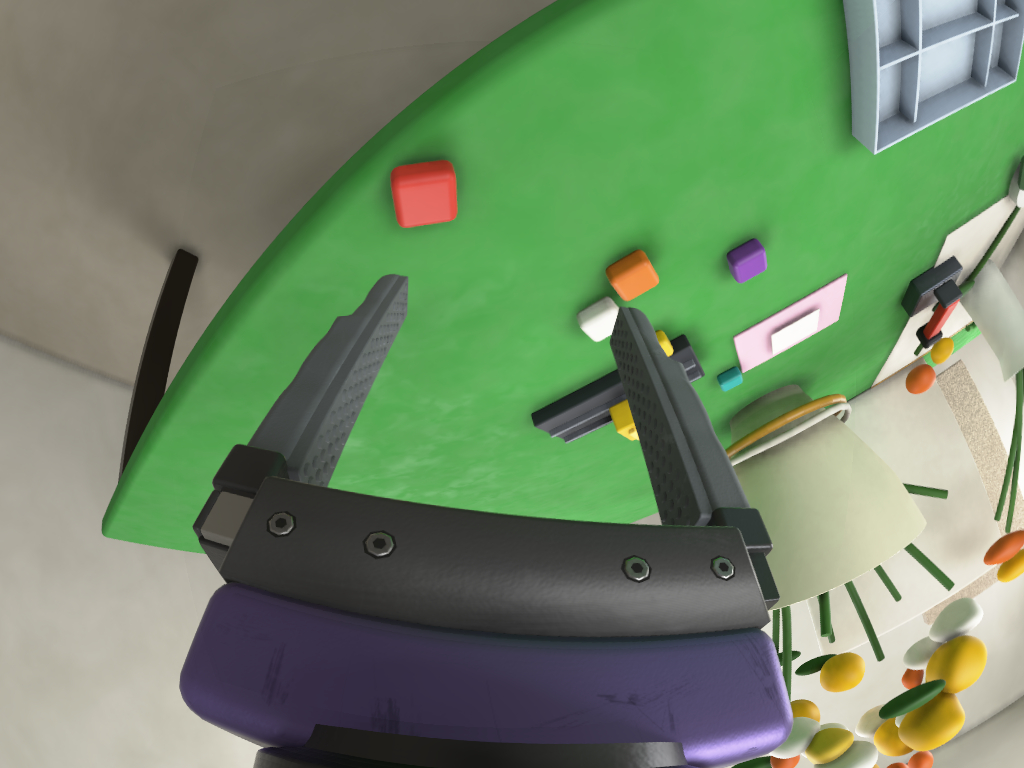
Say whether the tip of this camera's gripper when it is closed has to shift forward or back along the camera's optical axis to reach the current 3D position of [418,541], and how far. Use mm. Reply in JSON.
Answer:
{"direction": "back", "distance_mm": 108}

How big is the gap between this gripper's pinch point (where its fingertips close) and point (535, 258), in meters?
0.124

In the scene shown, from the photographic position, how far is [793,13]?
5.47 inches

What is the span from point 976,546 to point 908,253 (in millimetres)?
896

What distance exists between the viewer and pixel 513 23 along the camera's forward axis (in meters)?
0.674

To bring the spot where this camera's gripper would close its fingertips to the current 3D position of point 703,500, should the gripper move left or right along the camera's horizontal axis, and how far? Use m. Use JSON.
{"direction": "right", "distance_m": 0.041}

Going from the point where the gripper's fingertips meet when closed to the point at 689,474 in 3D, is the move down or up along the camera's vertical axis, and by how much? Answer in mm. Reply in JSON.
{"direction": "down", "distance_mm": 49}

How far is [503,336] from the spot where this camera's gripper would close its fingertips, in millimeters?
179

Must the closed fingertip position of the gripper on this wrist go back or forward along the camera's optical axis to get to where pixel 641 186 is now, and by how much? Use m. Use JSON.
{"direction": "forward", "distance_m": 0.075}

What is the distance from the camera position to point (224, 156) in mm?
740

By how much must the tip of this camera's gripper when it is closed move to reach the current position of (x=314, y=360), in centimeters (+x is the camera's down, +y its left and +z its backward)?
(2.3, 5.1, 6.1)

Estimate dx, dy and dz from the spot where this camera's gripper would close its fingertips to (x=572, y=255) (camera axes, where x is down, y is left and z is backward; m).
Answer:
(-0.057, -0.040, -0.117)

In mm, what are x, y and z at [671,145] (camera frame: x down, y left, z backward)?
(-138, -92, -216)

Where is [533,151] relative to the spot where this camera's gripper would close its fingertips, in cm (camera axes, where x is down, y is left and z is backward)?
(-9.3, -1.1, -4.1)

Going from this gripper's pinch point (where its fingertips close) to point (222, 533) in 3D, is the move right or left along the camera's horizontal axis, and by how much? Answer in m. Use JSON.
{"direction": "left", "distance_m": 0.049}

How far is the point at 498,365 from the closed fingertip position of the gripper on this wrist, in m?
0.214

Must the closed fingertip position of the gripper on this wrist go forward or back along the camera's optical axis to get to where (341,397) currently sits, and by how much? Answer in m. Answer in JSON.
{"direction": "back", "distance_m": 0.066}

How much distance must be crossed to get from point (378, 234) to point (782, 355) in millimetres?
540

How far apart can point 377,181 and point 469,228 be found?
0.206ft

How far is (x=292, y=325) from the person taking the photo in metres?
0.271
